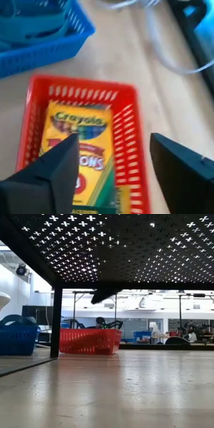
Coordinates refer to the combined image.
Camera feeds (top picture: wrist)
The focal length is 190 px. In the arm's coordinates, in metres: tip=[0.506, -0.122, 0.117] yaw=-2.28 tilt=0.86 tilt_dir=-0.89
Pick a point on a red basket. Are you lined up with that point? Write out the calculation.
Red basket: at (129, 148)
Going straight down, the gripper lands at: (94, 165)
Gap right in the picture ≈ 0.039 m
Gap up in the picture ≈ 0.022 m
Picture right, in the arm's axes = (cos(yaw), sin(yaw)) = (cos(-2.28), sin(-2.28)) = (-0.651, -0.759)
Picture up, in the arm's axes = (-sin(yaw), cos(yaw)) = (0.759, -0.651)
Move = gap right × picture right + gap up × picture up = 0.039 × (-0.651, -0.759) + 0.022 × (0.759, -0.651) = (-0.009, -0.044) m
Target = tip + move = (0.506, -0.122) + (-0.009, -0.044) = (0.497, -0.166) m
Distance to move = √((-0.009)² + (-0.044)²) = 0.045 m
Lined up (within 0.02 m)? 0.045 ≥ 0.02, so no
